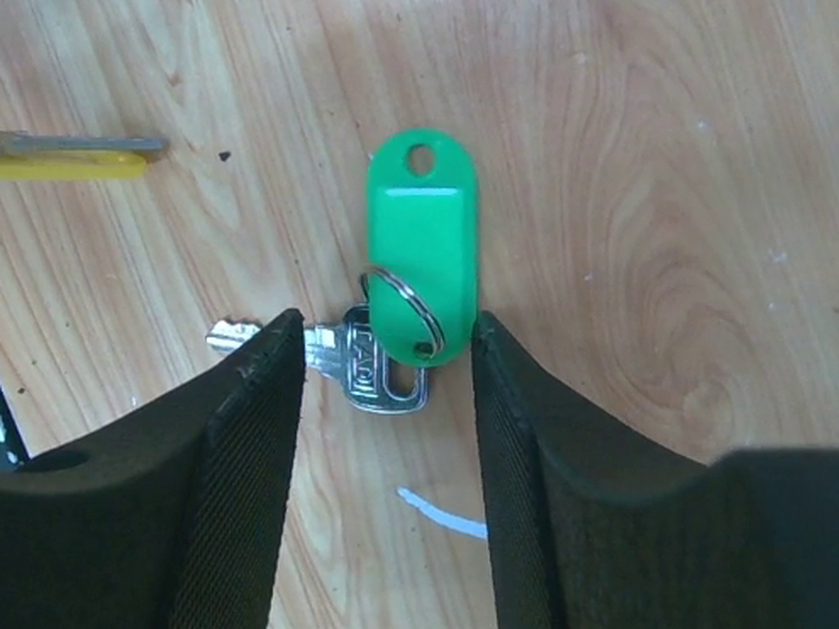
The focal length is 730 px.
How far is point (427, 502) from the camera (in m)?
0.164
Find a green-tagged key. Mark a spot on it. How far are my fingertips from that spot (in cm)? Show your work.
Where the fingertips would meet: at (386, 327), depth ≈ 14.9 cm
Green-tagged key: at (419, 175), depth ≈ 14.9 cm
Ahead = object depth - fingertip depth = 14.9 - 14.9 = 0.0 cm
Right of the fingertips ≈ 0.7 cm
Down from the fingertips ≈ -3.1 cm
Straight-line distance = sqrt(ahead^2 + right^2 + down^2) = sqrt(0.0^2 + 0.7^2 + (-3.1)^2) = 3.2 cm
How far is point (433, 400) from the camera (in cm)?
15.9
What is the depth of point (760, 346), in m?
0.140
